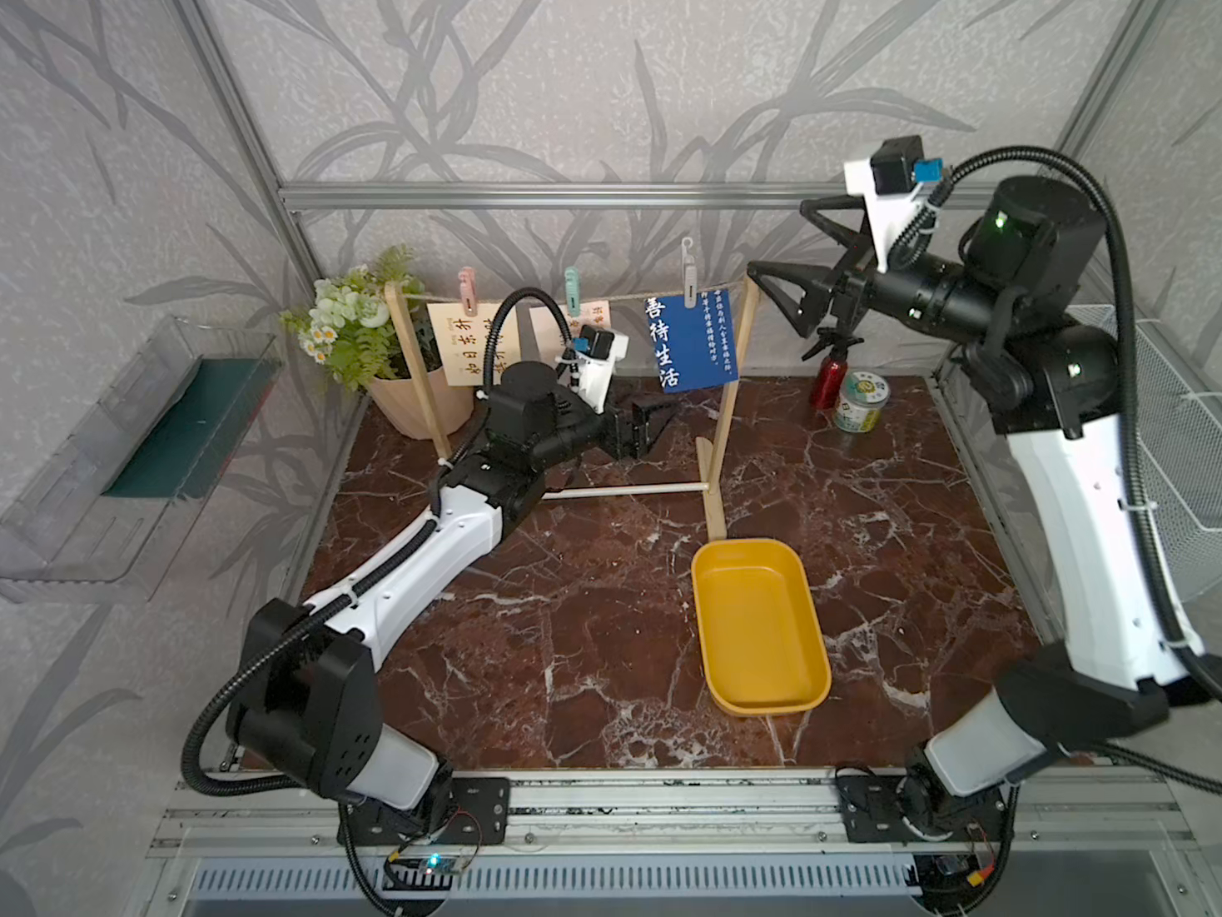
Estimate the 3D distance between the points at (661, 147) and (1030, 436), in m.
0.696
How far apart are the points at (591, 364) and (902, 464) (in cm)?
69.9
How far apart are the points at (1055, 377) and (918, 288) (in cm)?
11.9
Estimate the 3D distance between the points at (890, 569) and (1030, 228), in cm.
68.1
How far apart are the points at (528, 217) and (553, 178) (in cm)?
8.4
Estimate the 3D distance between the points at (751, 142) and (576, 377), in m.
0.513
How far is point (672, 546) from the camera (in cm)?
98.7
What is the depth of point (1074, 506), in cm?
41.7
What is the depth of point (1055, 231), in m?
0.388
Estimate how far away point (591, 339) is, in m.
0.654
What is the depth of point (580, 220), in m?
1.017
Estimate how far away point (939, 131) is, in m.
0.909
